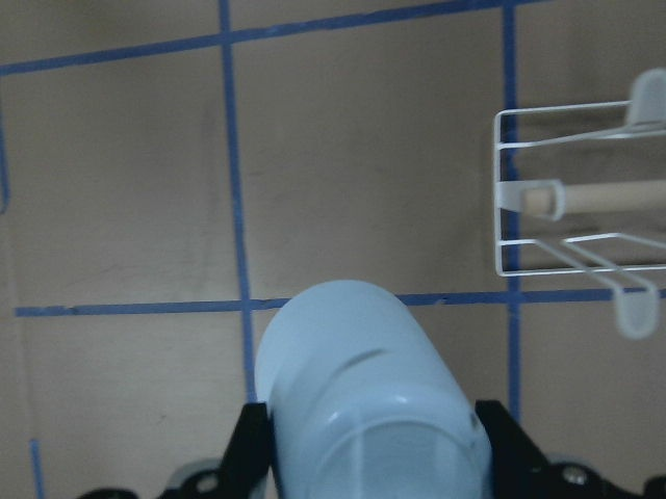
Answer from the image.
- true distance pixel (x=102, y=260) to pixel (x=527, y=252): 39.4 centimetres.
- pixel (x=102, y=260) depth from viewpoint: 47.3 centimetres.
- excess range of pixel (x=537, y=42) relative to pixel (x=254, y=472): 25.8 centimetres.
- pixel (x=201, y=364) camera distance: 46.8 centimetres.
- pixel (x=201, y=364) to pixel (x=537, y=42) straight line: 40.9 centimetres.
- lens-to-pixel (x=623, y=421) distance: 40.6 centimetres.
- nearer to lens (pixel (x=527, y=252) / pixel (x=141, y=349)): Pixel (x=527, y=252).
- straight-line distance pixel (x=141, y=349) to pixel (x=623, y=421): 44.3 centimetres.
